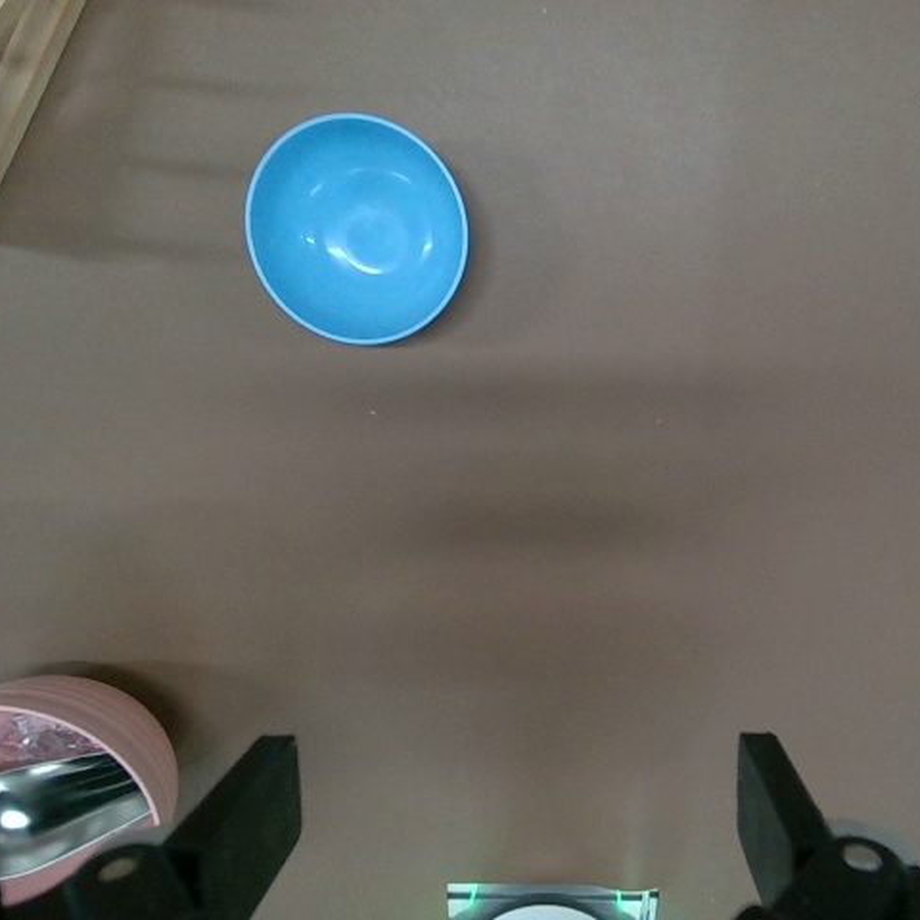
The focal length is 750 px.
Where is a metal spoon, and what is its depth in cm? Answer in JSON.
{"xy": [18, 819], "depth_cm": 56.6}
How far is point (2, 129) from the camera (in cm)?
46.8
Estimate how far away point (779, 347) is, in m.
0.528
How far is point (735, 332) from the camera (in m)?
0.525
